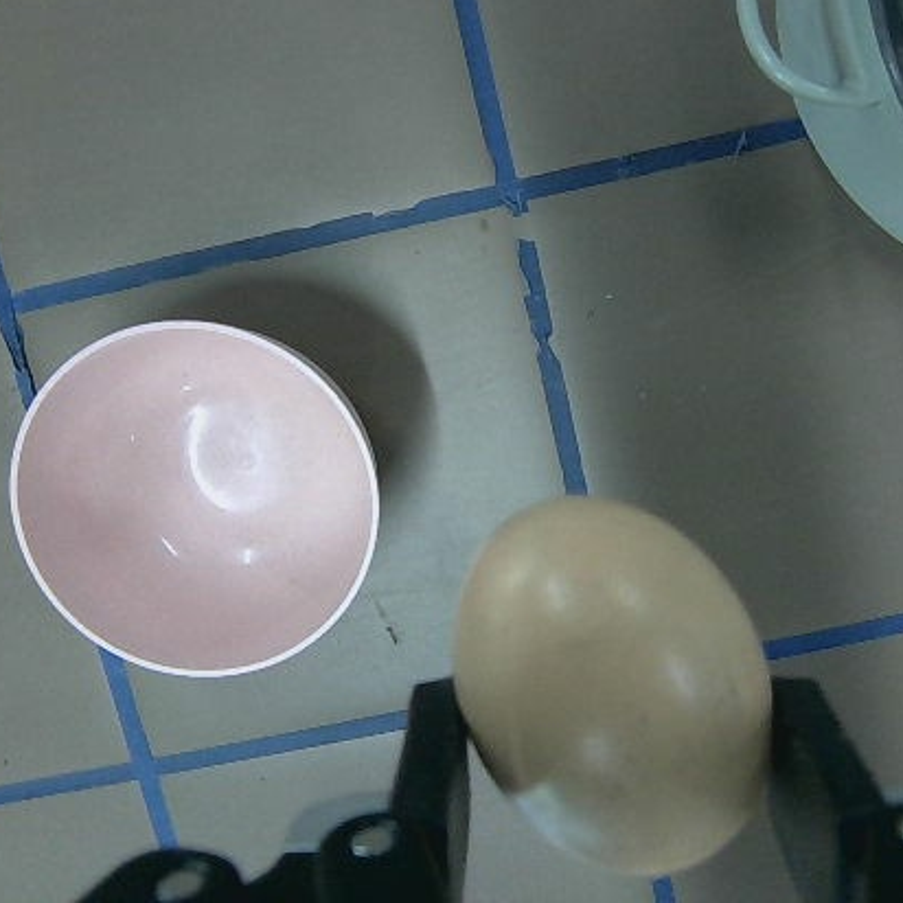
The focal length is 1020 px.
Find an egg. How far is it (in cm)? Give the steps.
Pixel: (610, 673)
Edge pixels: (526, 510), (701, 859)
Apparent size = √((701 - 526)² + (859 - 510)²) = 390 px
Real size ≈ 5.7 cm
Distance from the camera = focal length · real size / apparent size = 1020 · 5.7 / 390 = 14.9 cm
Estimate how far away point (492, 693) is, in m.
0.149
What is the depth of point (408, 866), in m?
0.107
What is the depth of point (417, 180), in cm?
45.0
